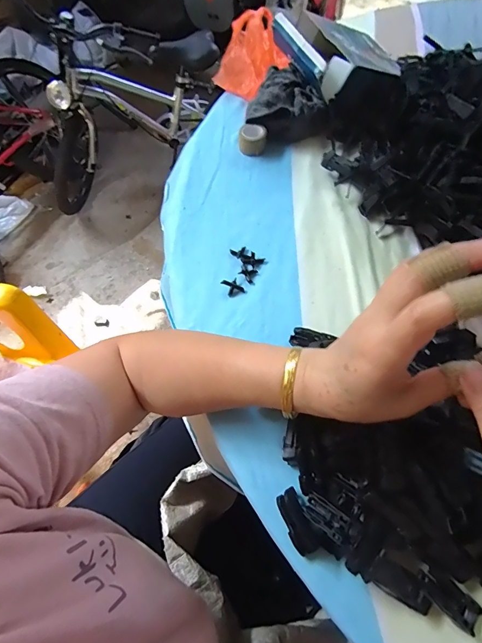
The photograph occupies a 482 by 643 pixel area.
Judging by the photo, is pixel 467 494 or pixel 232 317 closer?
pixel 467 494

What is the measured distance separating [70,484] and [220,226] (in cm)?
31.9

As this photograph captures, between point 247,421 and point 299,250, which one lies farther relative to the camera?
point 299,250

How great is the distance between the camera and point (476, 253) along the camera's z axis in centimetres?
18.6

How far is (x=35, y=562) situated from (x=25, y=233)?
1763 millimetres

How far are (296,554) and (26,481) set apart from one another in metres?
0.207

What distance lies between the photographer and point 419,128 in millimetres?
422

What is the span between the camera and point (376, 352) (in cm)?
20.1

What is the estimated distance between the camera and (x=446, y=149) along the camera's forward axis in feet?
1.223

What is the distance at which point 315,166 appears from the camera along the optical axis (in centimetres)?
49.5

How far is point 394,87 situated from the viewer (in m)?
0.476

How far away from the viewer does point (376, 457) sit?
0.262 metres

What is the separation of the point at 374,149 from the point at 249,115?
17.8 cm

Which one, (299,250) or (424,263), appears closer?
(424,263)

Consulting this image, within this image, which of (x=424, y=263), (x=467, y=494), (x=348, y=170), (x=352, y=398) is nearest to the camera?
(x=424, y=263)

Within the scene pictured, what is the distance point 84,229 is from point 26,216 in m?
0.292

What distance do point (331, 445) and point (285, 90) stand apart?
475mm

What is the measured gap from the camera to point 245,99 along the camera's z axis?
0.570 meters

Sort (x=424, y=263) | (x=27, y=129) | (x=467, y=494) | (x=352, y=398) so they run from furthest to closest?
(x=27, y=129)
(x=467, y=494)
(x=352, y=398)
(x=424, y=263)

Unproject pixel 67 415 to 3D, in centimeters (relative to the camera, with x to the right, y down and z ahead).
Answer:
(-12.4, 6.7, 25.4)

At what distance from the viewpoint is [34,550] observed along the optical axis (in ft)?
0.645

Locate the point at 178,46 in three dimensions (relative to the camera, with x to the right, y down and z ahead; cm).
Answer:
(-21.3, -93.4, 122.6)

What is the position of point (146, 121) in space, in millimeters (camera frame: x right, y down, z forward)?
(-383, -814, 1463)
